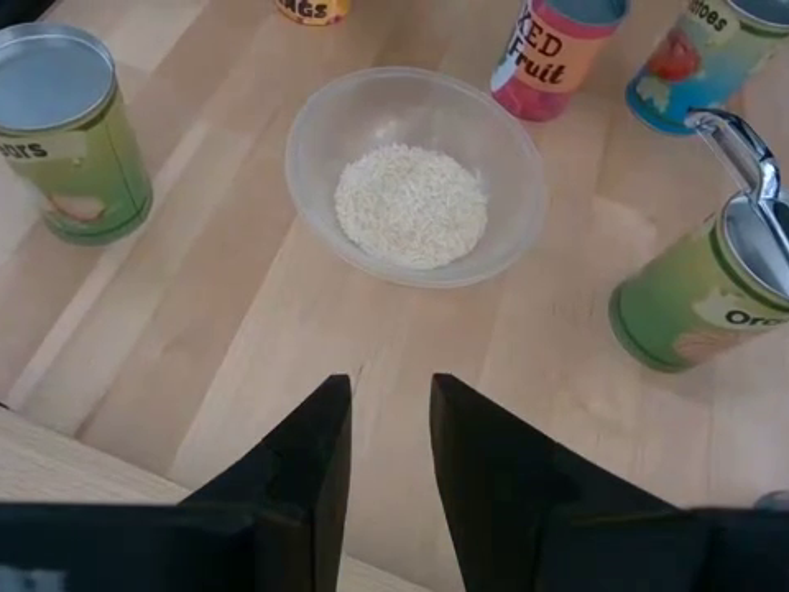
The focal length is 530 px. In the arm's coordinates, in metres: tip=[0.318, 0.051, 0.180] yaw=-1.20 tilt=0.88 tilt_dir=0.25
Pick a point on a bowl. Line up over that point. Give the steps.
Bowl: at (387, 106)
Spot straight below the gripper: (304, 521)
Error right in the image ≈ 0.042 m
Error up in the image ≈ 0.251 m
Image right, in the arm's axes = (cos(yaw), sin(yaw)) = (cos(-1.20), sin(-1.20)) = (0.362, -0.932)
Image up, in the arm's axes = (-sin(yaw), cos(yaw)) = (0.932, 0.362)
Move = error right × image right + error up × image up = 0.042 × (0.362, -0.932) + 0.251 × (0.932, 0.362) = (0.249, 0.052) m
Goal = tip + move = (0.318, 0.051) + (0.249, 0.052) = (0.567, 0.103) m
Distance to move = √(0.249² + 0.052²) = 0.254 m
Already lined up (within 0.02 m)? 0.254 ≥ 0.02, so no
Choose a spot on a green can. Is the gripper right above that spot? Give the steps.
Green can: at (715, 293)
Spot straight below the gripper: (304, 521)
Error right in the image ≈ 0.194 m
Error up in the image ≈ 0.097 m
Image right, in the arm's axes = (cos(yaw), sin(yaw)) = (cos(-1.20), sin(-1.20)) = (0.362, -0.932)
Image up, in the arm's axes = (-sin(yaw), cos(yaw)) = (0.932, 0.362)
Move = error right × image right + error up × image up = 0.194 × (0.362, -0.932) + 0.097 × (0.932, 0.362) = (0.161, -0.146) m
Goal = tip + move = (0.318, 0.051) + (0.161, -0.146) = (0.479, -0.095) m
Distance to move = √(0.161² + (-0.146)²) = 0.217 m
Lined up (within 0.02 m)? 0.217 ≥ 0.02, so no
